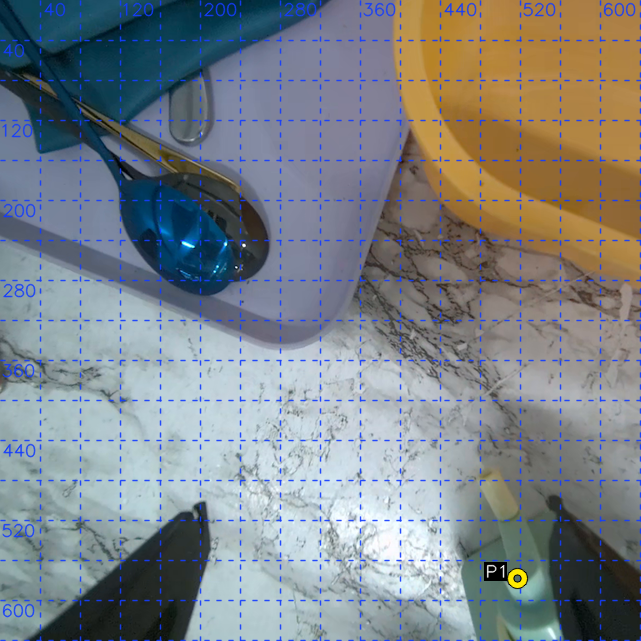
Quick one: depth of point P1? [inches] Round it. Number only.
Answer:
5
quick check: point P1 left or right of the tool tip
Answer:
right
